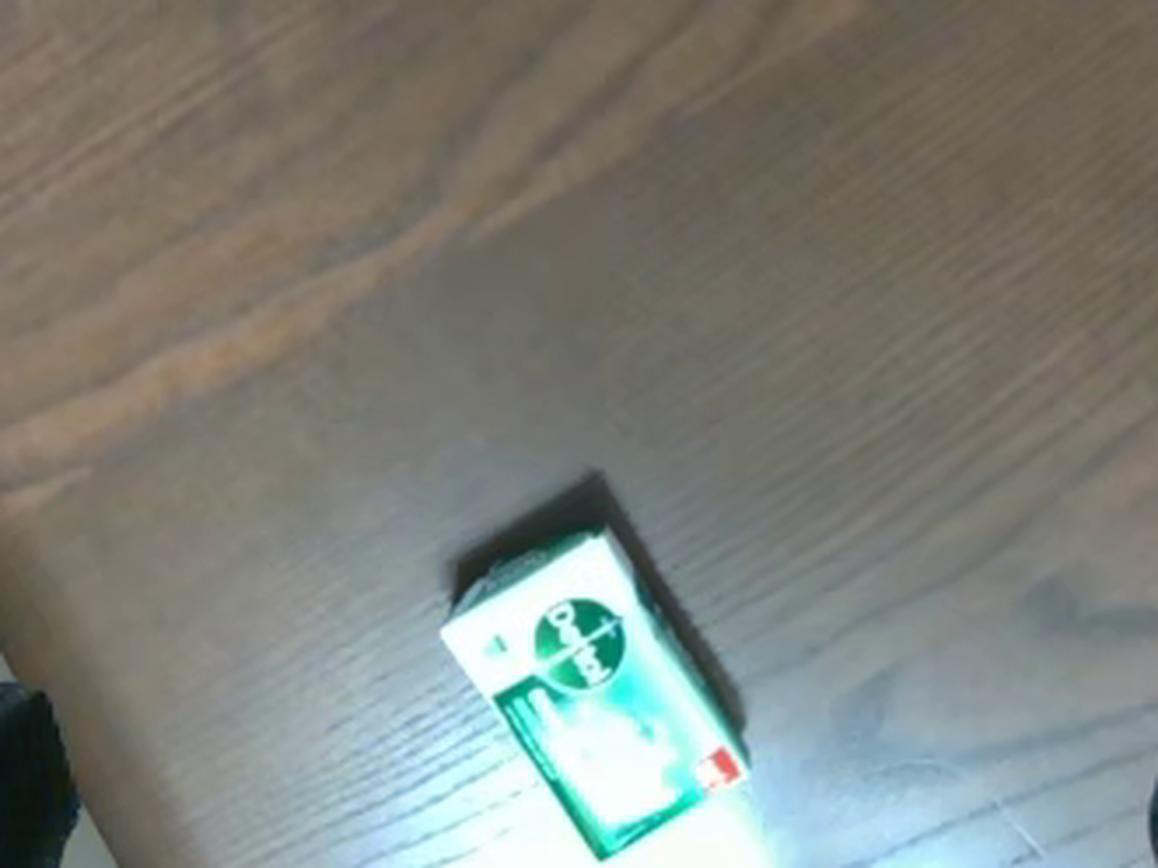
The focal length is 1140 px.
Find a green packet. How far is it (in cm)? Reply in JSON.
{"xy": [572, 656], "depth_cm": 32.8}
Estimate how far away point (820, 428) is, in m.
0.351
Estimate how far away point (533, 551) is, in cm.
35.4
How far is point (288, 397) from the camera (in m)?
0.352
